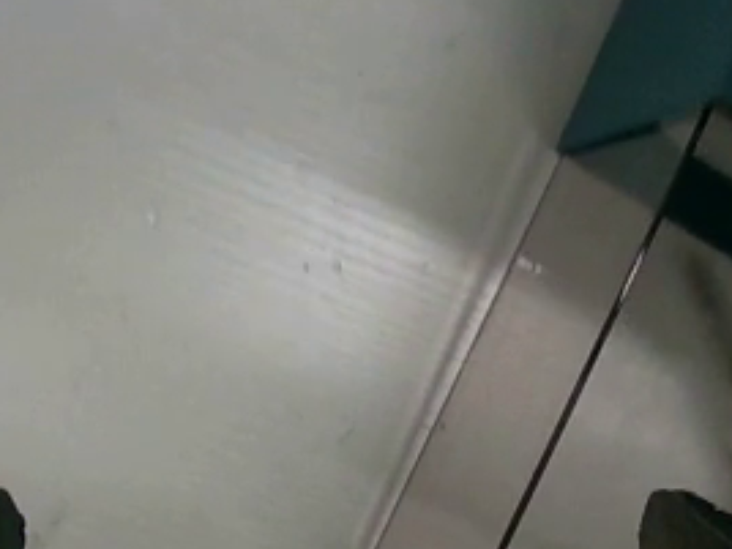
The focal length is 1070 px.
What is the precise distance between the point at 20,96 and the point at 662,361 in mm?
190

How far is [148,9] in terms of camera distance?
0.28 m

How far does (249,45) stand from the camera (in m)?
0.28

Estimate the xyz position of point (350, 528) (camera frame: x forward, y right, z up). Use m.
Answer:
(0.283, -0.004, -0.068)

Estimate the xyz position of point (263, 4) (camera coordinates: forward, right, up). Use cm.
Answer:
(28.4, -2.6, 6.8)

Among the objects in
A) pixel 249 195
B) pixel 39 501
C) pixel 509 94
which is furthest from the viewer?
pixel 509 94

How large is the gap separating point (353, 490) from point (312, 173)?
0.09 m

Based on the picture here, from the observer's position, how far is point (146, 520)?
267 mm

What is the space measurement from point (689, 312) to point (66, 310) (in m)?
0.18

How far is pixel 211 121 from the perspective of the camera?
0.912 ft

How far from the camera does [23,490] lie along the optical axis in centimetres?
25.9

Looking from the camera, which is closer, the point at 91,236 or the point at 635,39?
the point at 91,236

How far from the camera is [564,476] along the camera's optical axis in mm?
302

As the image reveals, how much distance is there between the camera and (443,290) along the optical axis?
29.4 cm

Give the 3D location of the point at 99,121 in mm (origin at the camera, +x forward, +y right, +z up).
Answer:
(270, -65, 37)

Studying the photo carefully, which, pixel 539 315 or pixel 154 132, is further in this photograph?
pixel 539 315

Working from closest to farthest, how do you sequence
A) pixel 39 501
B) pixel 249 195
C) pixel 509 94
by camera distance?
pixel 39 501 < pixel 249 195 < pixel 509 94

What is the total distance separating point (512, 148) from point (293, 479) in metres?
0.11

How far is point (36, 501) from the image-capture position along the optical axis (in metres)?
0.26

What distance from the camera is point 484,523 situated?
29.4 cm

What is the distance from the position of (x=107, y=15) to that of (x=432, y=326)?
11.4 centimetres

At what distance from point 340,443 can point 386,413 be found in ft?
0.05
